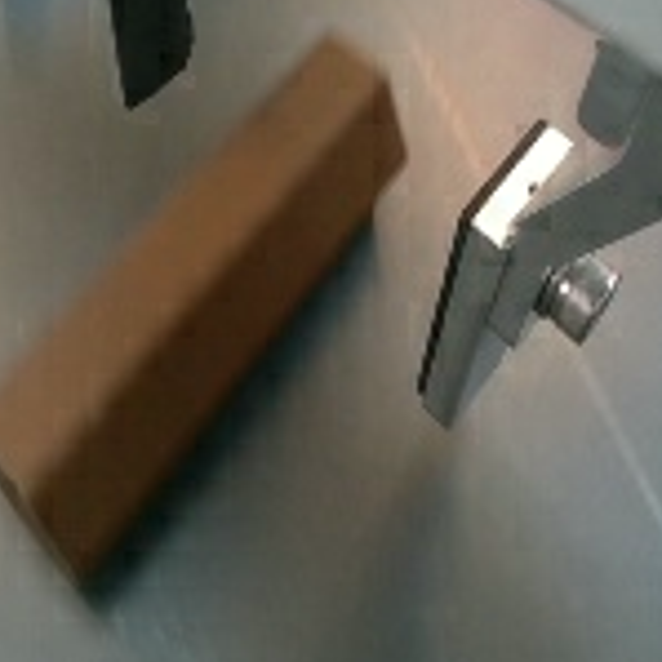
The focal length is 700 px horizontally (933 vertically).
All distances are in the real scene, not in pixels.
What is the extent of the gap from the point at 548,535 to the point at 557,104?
97mm

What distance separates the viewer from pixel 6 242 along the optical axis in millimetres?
164

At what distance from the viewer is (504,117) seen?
19.3 centimetres

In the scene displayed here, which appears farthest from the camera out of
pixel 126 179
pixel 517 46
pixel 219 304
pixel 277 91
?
pixel 517 46

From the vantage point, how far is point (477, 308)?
121mm

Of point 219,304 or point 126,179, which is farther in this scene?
point 126,179

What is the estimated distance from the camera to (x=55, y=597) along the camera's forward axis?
0.127 metres

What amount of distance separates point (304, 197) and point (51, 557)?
7.4 cm

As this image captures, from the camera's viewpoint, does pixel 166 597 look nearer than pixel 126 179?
Yes

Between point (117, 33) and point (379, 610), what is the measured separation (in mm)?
105

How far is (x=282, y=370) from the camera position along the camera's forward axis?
153mm

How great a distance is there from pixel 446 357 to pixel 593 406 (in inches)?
1.64

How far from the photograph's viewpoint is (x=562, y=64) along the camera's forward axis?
8.02 inches

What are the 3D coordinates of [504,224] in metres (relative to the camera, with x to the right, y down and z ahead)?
(0.027, -0.012, 0.112)

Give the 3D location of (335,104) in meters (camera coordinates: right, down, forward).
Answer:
(0.001, -0.036, 0.148)

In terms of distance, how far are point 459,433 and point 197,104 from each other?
9.8cm

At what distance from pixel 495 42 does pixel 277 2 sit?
0.212 ft

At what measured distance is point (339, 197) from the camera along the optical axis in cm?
14.9

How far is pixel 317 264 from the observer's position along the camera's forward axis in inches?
5.81

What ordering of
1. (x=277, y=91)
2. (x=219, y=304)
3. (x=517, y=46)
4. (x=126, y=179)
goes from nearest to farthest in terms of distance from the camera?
(x=219, y=304)
(x=277, y=91)
(x=126, y=179)
(x=517, y=46)

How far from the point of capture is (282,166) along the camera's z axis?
140mm

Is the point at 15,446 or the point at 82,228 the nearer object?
the point at 15,446

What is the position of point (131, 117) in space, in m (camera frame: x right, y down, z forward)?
(-0.055, -0.044, 0.185)
